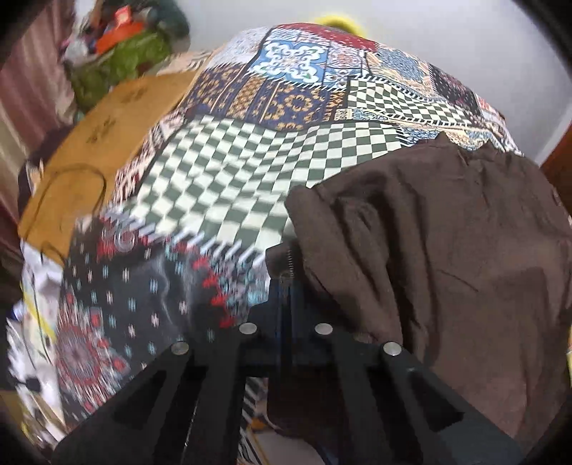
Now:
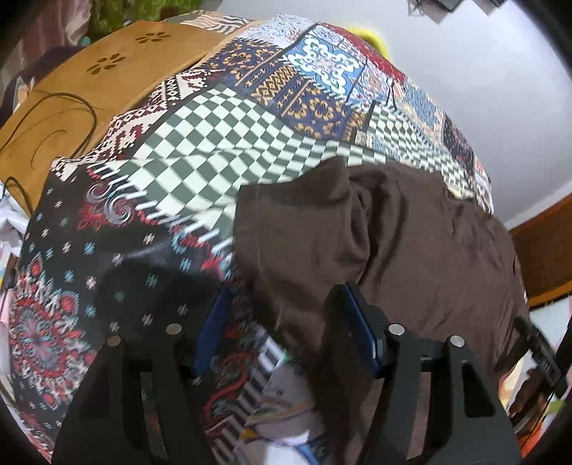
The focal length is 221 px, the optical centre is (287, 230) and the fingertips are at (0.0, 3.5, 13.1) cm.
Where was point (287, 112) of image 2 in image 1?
[264, 117]
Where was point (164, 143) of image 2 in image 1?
[159, 180]
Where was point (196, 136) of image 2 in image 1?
[185, 166]
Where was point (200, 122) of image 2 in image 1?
[186, 153]
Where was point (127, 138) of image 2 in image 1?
[129, 186]
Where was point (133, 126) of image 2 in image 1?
[132, 175]
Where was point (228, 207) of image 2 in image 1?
[211, 213]
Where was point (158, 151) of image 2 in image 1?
[155, 188]
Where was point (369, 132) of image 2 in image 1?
[349, 106]
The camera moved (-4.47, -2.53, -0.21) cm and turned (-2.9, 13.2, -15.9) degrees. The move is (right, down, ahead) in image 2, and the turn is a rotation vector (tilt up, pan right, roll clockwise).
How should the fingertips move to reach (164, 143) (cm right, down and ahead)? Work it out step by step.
Match in image 1: (159, 180)
Lens distortion: significant, but it mostly cancels in the depth
Corrected for the turn = (159, 180) rotated by (2.9, -13.2, 15.9) degrees = (102, 110)
Shift in x = 102 - 164 = -62 px
Pixels from centre = 102 - 287 = -185 px
Depth = (focal length * move right - pixels from centre * move ahead) / shift = (221 * (-4.47) - (-185) * (-0.21)) / (-62) = (-987.87 - 38.85) / (-62) = -1026.72 / (-62) = 16.6 cm
Right of the camera: about -11.1 cm
Down from the camera: about -7.9 cm
Offset = (right, down, depth) - fingertips = (-11.1, -7.9, 16.6) - (0.0, 3.5, 13.1) = (-11.1, -11.4, 3.5) cm
Between the fingers? no
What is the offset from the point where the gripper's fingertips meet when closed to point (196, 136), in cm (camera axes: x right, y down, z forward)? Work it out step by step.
Match in image 1: (185, 166)
Lens distortion: significant, but it mostly cancels in the depth
Corrected for the turn = (185, 166) rotated by (2.9, -13.2, 15.9) degrees = (141, 106)
Shift in x = 141 - 196 = -55 px
Pixels from centre = 141 - 287 = -146 px
Depth = (focal length * move right - pixels from centre * move ahead) / shift = (221 * (-4.47) - (-146) * (-0.21)) / (-55) = (-987.87 - 30.66) / (-55) = -1018.53 / (-55) = 18.5 cm
Right of the camera: about -8.7 cm
Down from the camera: about -9.1 cm
Offset = (right, down, depth) - fingertips = (-8.7, -9.1, 18.5) - (0.0, 3.5, 13.1) = (-8.7, -12.6, 5.4) cm
Between the fingers? no
